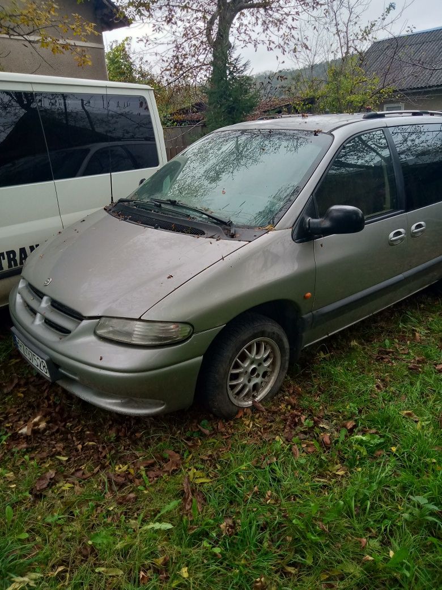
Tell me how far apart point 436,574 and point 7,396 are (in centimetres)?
278

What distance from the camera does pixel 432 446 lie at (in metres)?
2.54

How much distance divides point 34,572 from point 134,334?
1135 millimetres

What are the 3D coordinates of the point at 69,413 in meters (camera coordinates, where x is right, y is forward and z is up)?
(-1.02, 2.93, -0.80)

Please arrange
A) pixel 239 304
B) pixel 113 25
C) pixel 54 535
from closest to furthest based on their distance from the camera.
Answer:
pixel 54 535 → pixel 239 304 → pixel 113 25

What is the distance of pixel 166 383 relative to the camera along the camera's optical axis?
2348mm

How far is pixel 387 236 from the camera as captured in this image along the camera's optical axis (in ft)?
11.0

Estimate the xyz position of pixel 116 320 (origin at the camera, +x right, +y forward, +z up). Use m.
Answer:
(-0.56, 2.32, -0.13)

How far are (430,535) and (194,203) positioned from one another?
2.36m

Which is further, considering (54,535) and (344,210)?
(344,210)

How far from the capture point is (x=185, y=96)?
11227mm

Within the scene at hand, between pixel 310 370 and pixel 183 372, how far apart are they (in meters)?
1.35

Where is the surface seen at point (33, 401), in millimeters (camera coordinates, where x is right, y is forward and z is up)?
(-1312, 3051, -742)

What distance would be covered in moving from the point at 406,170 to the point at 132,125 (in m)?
2.78

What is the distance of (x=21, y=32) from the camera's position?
28.8 ft

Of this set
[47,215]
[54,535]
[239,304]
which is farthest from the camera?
[47,215]

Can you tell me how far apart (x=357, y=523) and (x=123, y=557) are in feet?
3.64

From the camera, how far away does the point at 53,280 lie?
269 centimetres

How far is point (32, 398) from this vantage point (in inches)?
121

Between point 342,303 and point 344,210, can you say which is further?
point 342,303

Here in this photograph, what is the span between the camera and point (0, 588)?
6.03 ft

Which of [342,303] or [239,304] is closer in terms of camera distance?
[239,304]

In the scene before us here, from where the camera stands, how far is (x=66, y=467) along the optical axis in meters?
2.52
